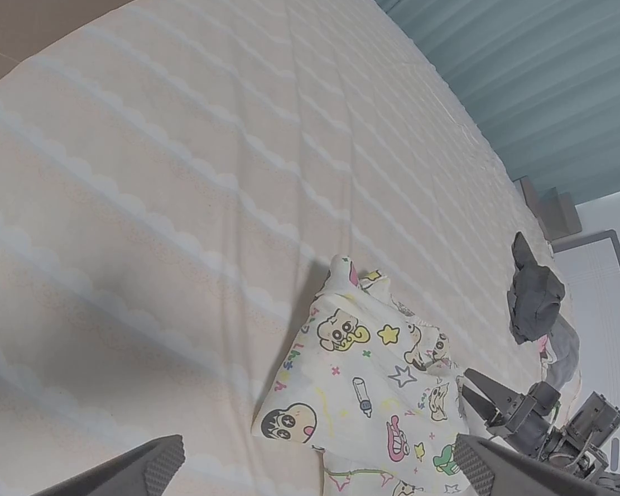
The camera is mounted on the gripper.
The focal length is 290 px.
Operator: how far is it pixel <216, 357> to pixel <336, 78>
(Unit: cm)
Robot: About 50.5cm.
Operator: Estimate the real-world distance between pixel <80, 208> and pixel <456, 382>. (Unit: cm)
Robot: ~42.8cm
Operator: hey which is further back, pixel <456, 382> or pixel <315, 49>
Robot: I'd go with pixel <315, 49>.
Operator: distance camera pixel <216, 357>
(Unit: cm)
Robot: Depth: 22.0cm.
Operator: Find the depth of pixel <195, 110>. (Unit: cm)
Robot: Roughly 29.8cm.
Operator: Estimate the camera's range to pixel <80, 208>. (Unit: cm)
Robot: That's 19.7cm.
